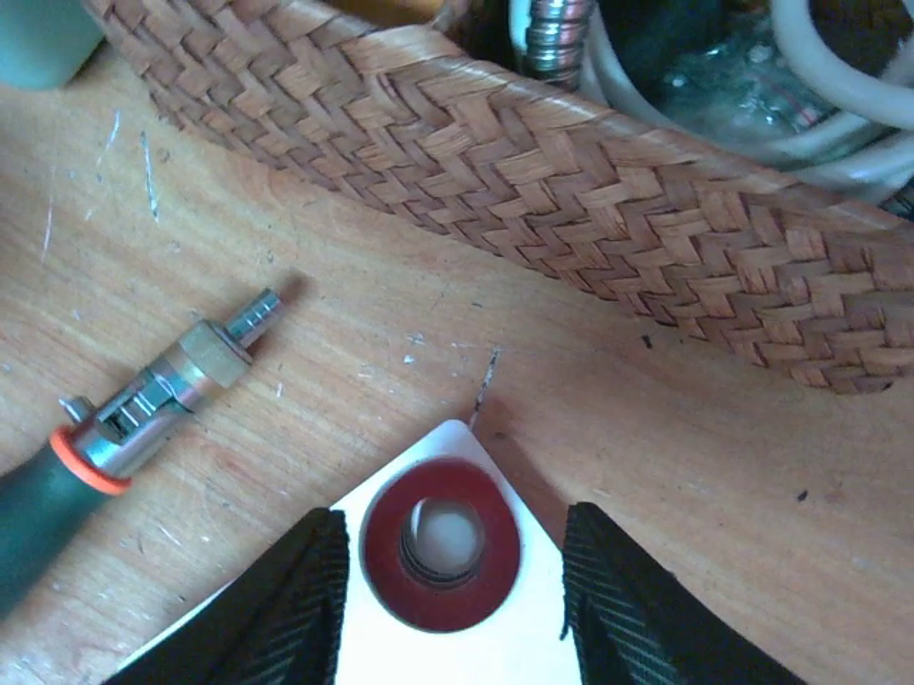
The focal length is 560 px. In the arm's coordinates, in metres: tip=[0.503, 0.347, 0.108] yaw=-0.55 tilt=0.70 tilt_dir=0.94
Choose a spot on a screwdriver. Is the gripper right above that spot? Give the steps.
Screwdriver: pixel (83, 467)
Going straight down, the gripper lands at: (454, 523)
Gap right in the picture ~ -0.101 m
Gap up in the picture ~ 0.011 m
Picture right, in the arm's axes = (cos(yaw), sin(yaw)) = (cos(-0.55), sin(-0.55)) = (0.853, -0.523)
Picture up, in the arm's axes = (-sin(yaw), cos(yaw)) = (0.523, 0.853)
Move = gap right * picture right + gap up * picture up = -0.101 * (0.853, -0.523) + 0.011 * (0.523, 0.853) = (-0.080, 0.062) m
Target = tip + move = (0.503, 0.347) + (-0.080, 0.062) = (0.423, 0.409) m
Length of the move = sqrt((-0.080)**2 + 0.062**2) = 0.101 m
Lined up (within 0.02 m)? 0.101 >= 0.02, so no
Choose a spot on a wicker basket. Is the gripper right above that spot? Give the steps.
Wicker basket: pixel (776, 270)
Going straight down, the gripper lands at: (454, 523)
Gap right in the picture ~ 0.075 m
Gap up in the picture ~ 0.054 m
Picture right, in the arm's axes = (cos(yaw), sin(yaw)) = (cos(-0.55), sin(-0.55)) = (0.853, -0.523)
Picture up, in the arm's axes = (-sin(yaw), cos(yaw)) = (0.523, 0.853)
Move = gap right * picture right + gap up * picture up = 0.075 * (0.853, -0.523) + 0.054 * (0.523, 0.853) = (0.092, 0.007) m
Target = tip + move = (0.503, 0.347) + (0.092, 0.007) = (0.595, 0.354) m
Length of the move = sqrt(0.092**2 + 0.007**2) = 0.092 m
Lined up (within 0.02 m)? 0.092 >= 0.02, so no
